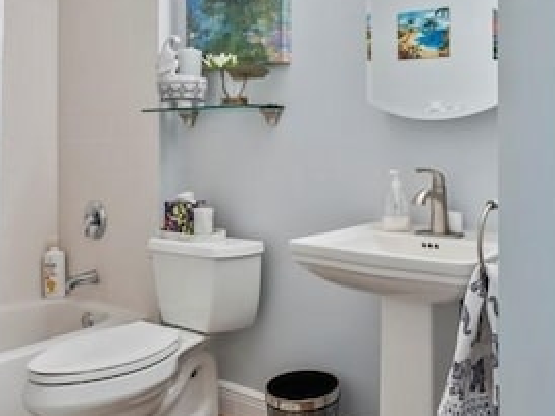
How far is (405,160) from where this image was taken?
1.96m

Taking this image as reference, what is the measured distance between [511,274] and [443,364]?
0.76 metres

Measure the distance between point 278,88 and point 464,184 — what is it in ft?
2.77

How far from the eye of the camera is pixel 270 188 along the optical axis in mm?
2367

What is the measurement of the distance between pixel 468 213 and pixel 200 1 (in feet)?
4.68

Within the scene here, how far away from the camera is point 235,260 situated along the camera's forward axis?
2.31 metres

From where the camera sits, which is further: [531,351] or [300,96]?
[300,96]

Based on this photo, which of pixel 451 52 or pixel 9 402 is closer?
pixel 451 52

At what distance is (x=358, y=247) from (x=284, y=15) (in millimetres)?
1019

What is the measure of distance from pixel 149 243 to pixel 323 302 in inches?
28.2

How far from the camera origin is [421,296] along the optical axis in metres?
1.52

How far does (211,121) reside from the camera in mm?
2554

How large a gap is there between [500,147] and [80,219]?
249 centimetres

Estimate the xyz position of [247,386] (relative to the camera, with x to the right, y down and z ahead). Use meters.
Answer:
(-0.09, 0.68, 2.54)

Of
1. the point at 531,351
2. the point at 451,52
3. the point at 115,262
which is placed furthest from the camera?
the point at 115,262

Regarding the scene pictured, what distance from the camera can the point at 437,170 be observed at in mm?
1853

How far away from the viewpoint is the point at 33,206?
314cm

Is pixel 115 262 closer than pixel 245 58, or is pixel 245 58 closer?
pixel 245 58

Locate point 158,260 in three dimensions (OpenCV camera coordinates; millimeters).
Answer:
(-431, 182, 2443)

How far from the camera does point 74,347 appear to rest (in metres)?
2.18

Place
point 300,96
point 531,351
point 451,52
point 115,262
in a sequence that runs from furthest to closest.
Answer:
1. point 115,262
2. point 300,96
3. point 451,52
4. point 531,351

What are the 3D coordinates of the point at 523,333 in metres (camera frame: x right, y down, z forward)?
(0.41, 0.21, 0.99)

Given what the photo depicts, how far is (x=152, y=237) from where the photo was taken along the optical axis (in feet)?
8.74
